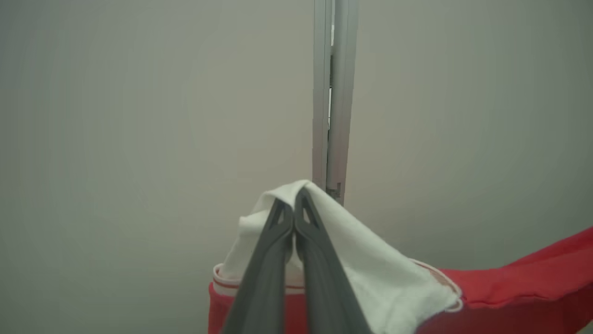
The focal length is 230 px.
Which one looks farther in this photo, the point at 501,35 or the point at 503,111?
the point at 503,111

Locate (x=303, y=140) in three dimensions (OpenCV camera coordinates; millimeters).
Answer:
(9, -66, 432)

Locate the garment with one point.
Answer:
(509, 279)

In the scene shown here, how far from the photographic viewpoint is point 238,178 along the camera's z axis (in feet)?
1.37

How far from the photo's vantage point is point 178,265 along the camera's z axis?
0.44 metres

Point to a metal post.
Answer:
(335, 92)

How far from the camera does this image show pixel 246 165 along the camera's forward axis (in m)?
0.41

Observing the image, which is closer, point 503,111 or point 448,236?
point 503,111

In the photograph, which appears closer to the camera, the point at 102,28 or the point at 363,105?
the point at 102,28

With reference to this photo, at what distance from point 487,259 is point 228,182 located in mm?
872

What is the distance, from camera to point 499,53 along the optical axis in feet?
1.57

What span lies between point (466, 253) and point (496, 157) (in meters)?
0.31

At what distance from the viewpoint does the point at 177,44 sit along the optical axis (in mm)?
326

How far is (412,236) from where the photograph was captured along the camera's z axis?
603 mm

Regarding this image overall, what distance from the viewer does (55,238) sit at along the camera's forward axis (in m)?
0.36

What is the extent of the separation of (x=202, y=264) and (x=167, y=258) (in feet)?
0.22

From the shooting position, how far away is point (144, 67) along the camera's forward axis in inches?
12.74

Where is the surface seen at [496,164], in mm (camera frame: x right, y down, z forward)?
(533, -27, 594)

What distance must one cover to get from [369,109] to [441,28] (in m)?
0.20
